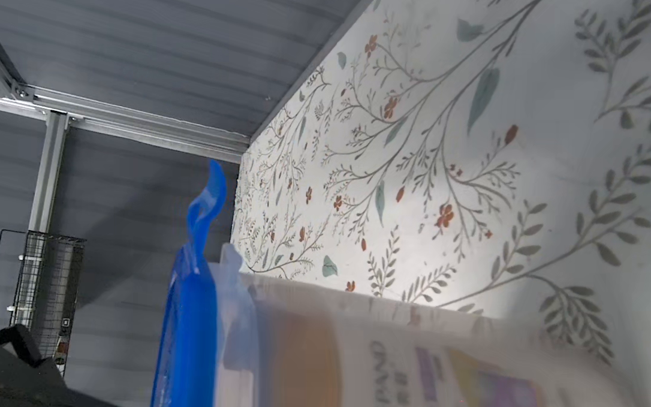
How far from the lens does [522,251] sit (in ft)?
0.653

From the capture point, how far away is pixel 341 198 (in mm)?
376

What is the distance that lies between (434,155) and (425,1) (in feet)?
0.359

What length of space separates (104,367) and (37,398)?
2.442 feet

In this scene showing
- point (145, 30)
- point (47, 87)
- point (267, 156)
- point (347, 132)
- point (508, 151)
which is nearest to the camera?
point (508, 151)

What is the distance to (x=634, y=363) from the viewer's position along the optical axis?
15.1 centimetres

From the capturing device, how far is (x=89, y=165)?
0.736 m

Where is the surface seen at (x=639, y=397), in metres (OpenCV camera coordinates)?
(0.100, 0.060, 0.148)

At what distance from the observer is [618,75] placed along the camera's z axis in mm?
179

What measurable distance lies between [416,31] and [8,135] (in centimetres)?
74.9

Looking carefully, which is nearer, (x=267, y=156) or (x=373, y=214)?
(x=373, y=214)

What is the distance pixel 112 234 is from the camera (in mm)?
741

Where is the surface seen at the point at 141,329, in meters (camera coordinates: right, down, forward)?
(-0.371, 0.237, 0.743)

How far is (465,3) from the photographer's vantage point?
0.886ft

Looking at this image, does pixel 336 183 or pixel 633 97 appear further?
pixel 336 183

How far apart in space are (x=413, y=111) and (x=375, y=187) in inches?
2.30

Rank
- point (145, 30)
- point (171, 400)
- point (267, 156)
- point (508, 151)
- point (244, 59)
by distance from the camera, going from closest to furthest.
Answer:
point (171, 400), point (508, 151), point (145, 30), point (244, 59), point (267, 156)

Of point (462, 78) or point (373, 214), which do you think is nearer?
point (462, 78)

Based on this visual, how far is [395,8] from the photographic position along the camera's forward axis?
34.7 cm

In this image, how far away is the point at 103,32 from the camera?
1.713ft

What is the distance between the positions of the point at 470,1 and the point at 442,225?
0.123 m

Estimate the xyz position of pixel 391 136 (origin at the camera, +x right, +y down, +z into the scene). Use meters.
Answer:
(0.045, -0.045, 0.319)

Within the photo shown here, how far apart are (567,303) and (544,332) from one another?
0.044 ft
